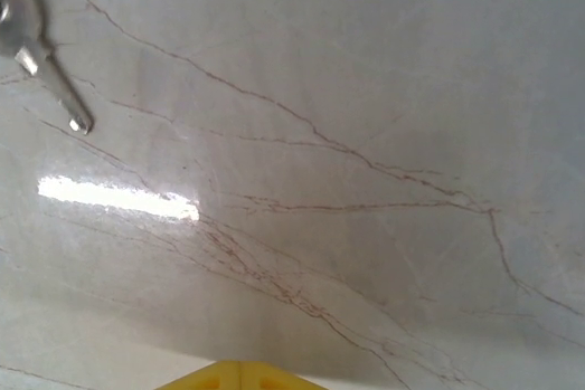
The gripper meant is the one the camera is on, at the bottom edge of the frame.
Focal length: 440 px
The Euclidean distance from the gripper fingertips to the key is 9 centimeters.
